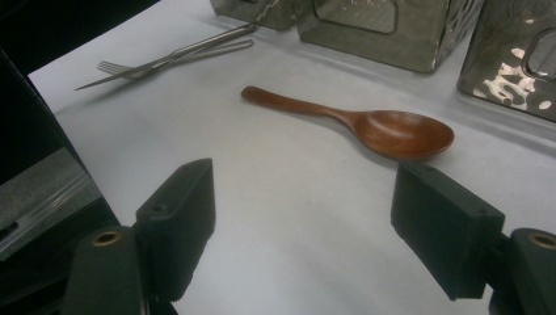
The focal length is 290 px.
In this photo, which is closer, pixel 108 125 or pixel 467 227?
pixel 467 227

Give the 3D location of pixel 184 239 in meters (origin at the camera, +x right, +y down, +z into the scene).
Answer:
(-0.023, 0.021, 0.072)

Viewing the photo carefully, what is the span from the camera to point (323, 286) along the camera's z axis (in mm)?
161

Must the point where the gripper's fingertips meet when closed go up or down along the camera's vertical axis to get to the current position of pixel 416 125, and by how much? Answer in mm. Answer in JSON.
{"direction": "up", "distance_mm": 28}

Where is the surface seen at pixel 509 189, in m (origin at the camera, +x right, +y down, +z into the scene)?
(0.138, 0.019, 0.169)

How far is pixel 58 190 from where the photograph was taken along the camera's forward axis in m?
1.329

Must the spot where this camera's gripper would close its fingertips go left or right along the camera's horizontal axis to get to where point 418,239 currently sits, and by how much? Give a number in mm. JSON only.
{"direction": "right", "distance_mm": 35}

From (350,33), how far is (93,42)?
16.46 inches

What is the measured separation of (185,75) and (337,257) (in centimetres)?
26.7

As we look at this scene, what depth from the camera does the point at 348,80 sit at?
261 millimetres

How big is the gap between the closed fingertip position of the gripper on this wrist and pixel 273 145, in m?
0.124

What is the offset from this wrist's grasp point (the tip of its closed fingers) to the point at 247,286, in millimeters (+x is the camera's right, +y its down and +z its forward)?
(-27, 71, 58)

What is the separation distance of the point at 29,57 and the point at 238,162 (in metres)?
1.303

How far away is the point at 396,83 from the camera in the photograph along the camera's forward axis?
0.244 metres

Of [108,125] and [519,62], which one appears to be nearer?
[519,62]

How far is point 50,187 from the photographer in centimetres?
135.8

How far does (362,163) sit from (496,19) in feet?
0.384

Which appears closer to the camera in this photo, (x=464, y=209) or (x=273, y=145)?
(x=464, y=209)

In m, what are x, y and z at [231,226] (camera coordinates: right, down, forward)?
(-0.032, 0.048, 0.198)

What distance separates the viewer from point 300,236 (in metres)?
0.181

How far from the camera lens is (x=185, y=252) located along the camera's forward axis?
0.072m

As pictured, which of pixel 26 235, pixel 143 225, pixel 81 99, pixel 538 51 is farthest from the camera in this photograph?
pixel 26 235

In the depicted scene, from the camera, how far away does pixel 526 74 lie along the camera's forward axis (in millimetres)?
175

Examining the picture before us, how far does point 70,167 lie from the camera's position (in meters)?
1.407

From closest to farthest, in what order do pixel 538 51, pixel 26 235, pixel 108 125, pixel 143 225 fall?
pixel 143 225 → pixel 538 51 → pixel 108 125 → pixel 26 235

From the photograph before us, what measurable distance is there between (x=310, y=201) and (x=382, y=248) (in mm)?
54

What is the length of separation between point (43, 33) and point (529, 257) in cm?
144.1
